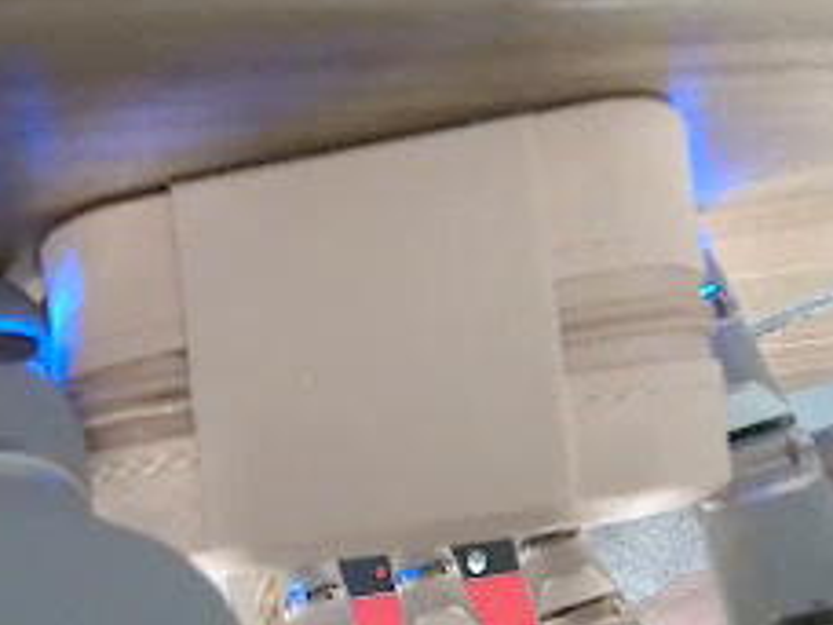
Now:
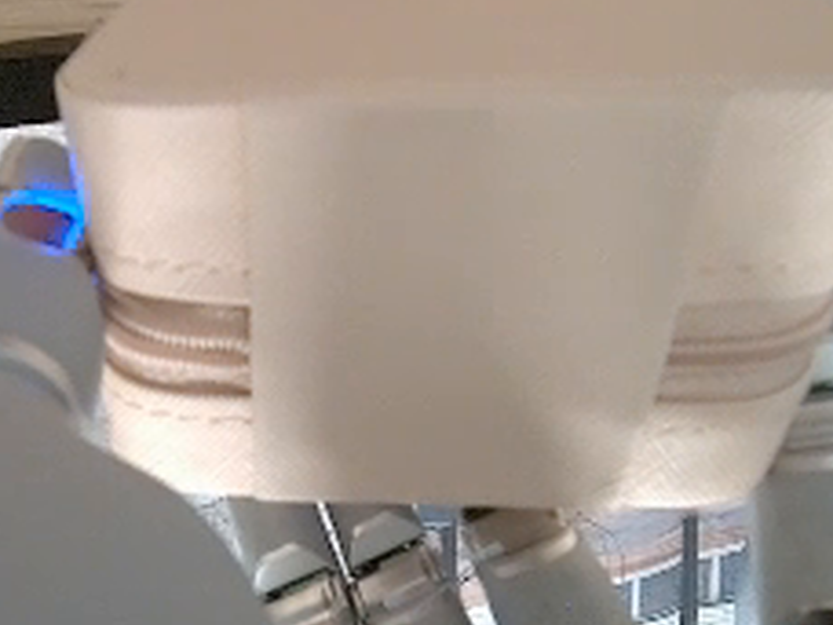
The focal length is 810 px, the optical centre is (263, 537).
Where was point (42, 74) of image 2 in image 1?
hidden
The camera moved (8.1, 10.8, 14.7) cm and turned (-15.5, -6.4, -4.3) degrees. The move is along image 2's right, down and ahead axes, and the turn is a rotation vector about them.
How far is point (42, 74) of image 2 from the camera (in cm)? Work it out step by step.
Match in image 1: hidden, so can't triangulate
Depth ≈ 60.4 cm
